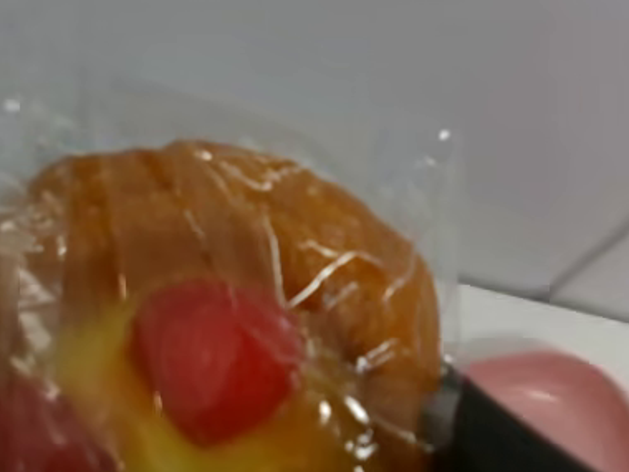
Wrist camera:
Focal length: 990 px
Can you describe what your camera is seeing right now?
A golden-brown baked item in clear, shiny plastic wrap fills much of the left side, with a round red piece and something yellow at its front. A smooth pink object sits at the lower right beside something dark, and the background is a plain pale grey surface. The picture is rather blurry.

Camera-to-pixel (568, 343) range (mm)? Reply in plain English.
453mm or so.

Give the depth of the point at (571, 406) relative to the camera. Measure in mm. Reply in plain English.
Around 439mm.

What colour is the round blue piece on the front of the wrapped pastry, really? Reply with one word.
Red

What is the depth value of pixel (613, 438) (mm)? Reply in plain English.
It's 439mm away.

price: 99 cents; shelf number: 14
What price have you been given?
99 cents

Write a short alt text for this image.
A golden-brown pastry with a red and yellow topping, wrapped in clear plastic, next to a pink object.

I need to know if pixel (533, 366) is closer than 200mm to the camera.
no

